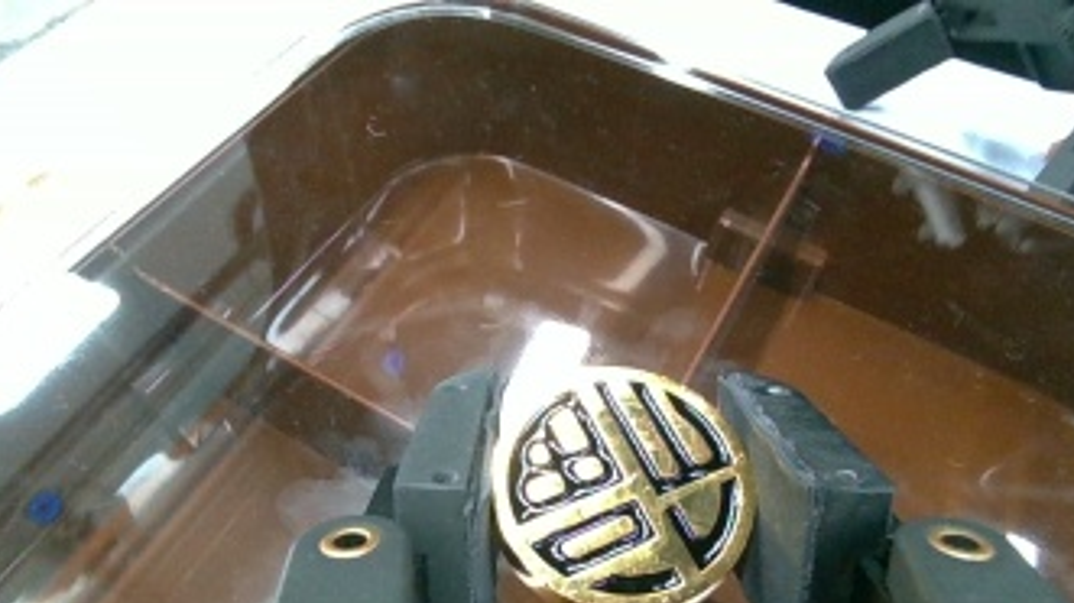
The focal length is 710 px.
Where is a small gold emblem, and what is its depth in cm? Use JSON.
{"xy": [621, 465], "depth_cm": 9.2}
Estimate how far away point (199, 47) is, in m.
0.30
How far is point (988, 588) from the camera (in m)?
0.06
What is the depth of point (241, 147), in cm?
18.7
